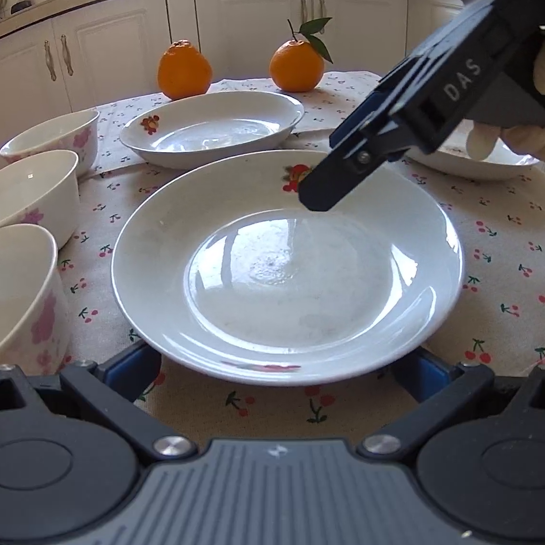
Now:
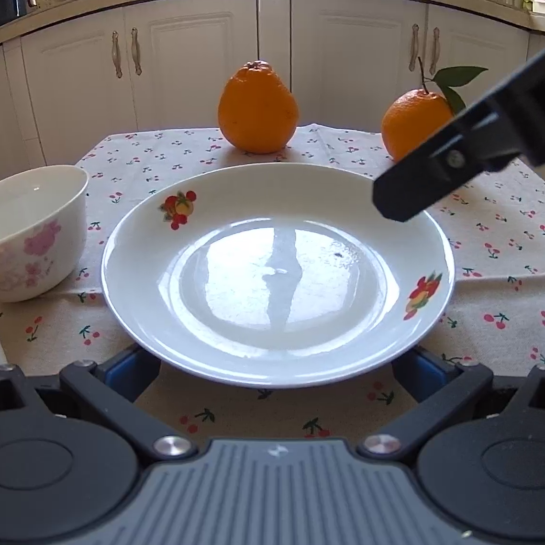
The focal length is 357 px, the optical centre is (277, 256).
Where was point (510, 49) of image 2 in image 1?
[392, 2]
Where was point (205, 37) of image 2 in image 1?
[125, 33]
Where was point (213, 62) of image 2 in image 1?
[133, 54]
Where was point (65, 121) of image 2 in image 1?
[9, 128]
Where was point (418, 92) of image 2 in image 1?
[291, 42]
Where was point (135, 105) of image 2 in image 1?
[70, 102]
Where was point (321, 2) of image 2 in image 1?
out of view
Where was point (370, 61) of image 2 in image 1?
[267, 32]
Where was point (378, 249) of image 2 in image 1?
[268, 122]
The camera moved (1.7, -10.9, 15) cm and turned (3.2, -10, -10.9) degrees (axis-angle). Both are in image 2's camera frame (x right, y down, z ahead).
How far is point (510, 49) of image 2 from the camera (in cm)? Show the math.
Match in image 1: (392, 2)
Lens distortion: too large to triangulate
Depth: about 78.2 cm
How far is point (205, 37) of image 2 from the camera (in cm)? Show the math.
Match in image 1: (125, 33)
Lens distortion: too large to triangulate
Depth: about 81.8 cm
